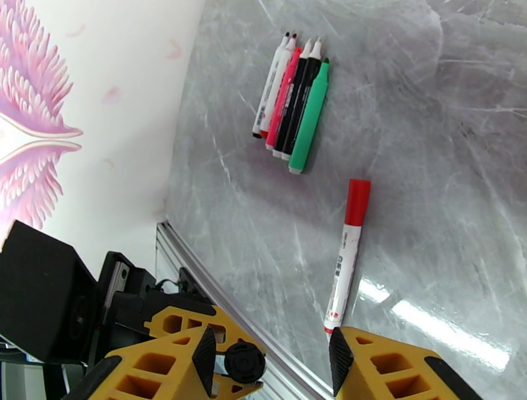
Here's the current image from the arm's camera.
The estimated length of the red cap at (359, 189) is 3.8cm.
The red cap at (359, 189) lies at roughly 21.9cm from the camera.
